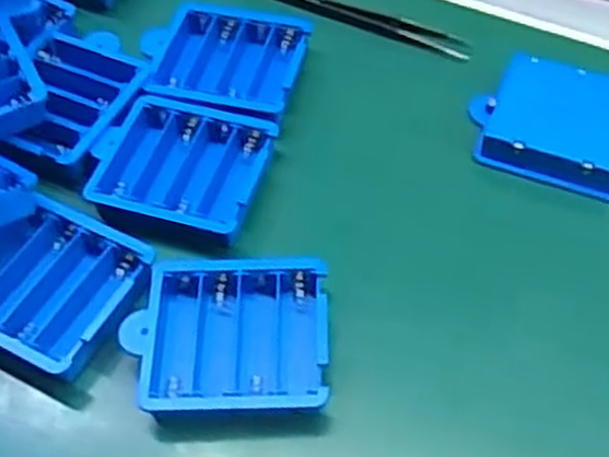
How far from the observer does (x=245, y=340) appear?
33.4 centimetres

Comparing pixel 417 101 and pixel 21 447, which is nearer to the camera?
pixel 21 447

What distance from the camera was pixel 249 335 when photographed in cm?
33.5

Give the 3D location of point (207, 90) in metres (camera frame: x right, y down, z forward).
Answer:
(-0.046, -0.065, 0.407)

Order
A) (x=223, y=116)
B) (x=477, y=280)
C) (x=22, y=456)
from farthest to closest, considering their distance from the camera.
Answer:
(x=223, y=116) → (x=477, y=280) → (x=22, y=456)

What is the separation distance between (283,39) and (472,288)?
160 millimetres

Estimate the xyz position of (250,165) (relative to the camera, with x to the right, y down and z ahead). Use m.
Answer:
(-0.024, -0.028, 0.382)

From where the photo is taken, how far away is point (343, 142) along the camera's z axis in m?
0.397

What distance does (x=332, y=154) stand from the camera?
39.6 cm

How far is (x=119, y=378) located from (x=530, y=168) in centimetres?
19.7

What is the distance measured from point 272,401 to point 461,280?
0.098 metres

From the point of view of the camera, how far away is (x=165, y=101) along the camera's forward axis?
1.308 ft

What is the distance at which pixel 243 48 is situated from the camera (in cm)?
42.4

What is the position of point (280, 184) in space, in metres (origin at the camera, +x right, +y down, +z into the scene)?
(-0.011, -0.020, 0.390)

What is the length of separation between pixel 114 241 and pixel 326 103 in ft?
0.403

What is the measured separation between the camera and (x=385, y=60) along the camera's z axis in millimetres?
419

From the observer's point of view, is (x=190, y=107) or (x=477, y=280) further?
(x=190, y=107)

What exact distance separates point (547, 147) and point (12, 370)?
242mm

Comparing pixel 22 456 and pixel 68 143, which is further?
pixel 68 143

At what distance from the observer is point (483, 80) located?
412 mm

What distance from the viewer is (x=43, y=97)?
1.226 ft

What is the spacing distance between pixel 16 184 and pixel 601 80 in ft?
0.864

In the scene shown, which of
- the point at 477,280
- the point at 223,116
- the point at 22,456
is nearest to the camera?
the point at 22,456
